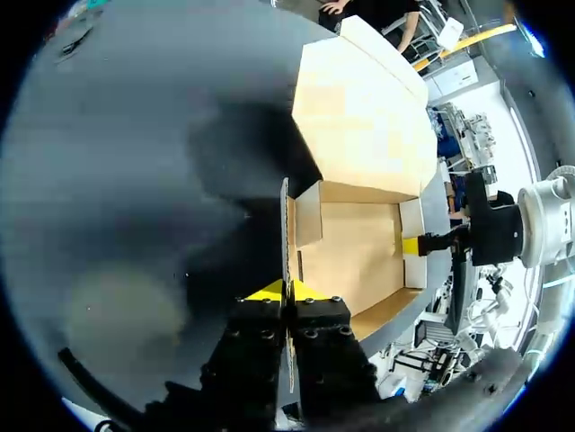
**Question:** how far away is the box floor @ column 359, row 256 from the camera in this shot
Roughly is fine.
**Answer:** 20 cm

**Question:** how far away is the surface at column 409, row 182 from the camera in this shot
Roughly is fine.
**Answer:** 20 cm

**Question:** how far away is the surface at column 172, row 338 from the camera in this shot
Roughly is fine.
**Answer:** 10 cm

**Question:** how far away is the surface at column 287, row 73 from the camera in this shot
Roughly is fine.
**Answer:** 20 cm

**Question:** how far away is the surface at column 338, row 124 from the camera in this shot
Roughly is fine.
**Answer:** 13 cm

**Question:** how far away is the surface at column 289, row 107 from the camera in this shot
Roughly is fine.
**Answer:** 19 cm

